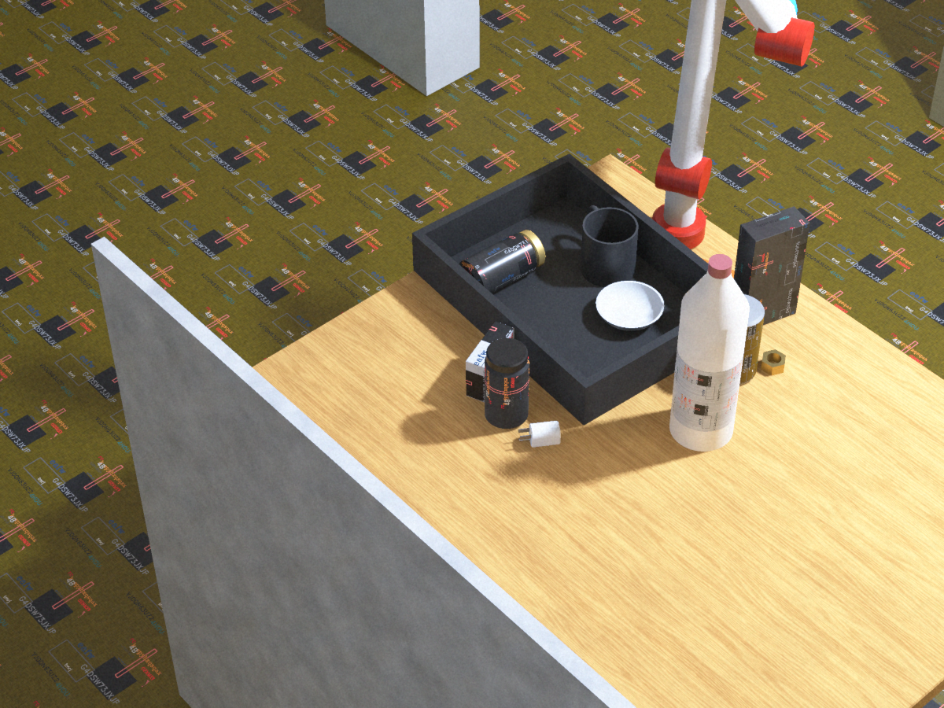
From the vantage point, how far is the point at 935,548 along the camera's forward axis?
8.264 ft

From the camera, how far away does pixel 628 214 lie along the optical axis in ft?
9.36

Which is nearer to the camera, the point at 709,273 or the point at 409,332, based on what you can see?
the point at 709,273

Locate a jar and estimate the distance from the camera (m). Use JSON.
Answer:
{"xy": [507, 383], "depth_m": 2.600}

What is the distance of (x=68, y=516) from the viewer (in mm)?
3379

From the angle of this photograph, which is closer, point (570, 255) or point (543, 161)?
point (570, 255)

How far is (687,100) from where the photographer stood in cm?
277.3

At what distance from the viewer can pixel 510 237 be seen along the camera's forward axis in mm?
2858

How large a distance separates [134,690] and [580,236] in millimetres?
1029

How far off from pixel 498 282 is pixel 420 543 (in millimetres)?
803

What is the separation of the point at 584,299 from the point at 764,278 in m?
0.27

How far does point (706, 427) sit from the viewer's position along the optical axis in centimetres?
260.6

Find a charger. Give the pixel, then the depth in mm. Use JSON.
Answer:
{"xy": [542, 433], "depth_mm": 2628}

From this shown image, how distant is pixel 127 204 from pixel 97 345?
0.41m

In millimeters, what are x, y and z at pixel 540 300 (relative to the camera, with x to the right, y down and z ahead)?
(100, -79, 2849)

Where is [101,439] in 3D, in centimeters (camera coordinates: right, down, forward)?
(-67.2, 15.5, 350.7)

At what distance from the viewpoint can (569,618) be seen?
2.44 m

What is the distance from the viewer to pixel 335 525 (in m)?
2.25
